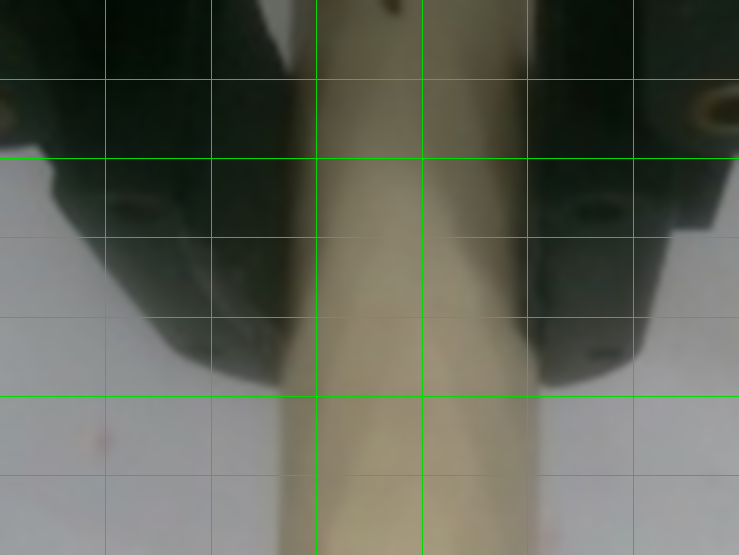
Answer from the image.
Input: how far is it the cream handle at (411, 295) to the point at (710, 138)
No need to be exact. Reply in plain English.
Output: My estimate is 29 mm.
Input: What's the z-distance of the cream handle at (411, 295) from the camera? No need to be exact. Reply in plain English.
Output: About 92 mm.
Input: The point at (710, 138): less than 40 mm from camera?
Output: no
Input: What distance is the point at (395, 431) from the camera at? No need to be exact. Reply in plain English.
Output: Roughly 92 mm from the viewpoint.
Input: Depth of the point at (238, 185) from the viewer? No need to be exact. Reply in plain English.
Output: About 87 mm from the camera.
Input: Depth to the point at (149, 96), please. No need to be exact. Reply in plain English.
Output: It's 79 mm away.
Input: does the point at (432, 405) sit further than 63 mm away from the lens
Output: yes
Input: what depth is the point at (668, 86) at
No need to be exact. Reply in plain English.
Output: Estimated at 69 mm.
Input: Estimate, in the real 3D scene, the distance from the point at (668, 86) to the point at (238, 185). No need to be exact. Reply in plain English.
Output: roughly 34 mm
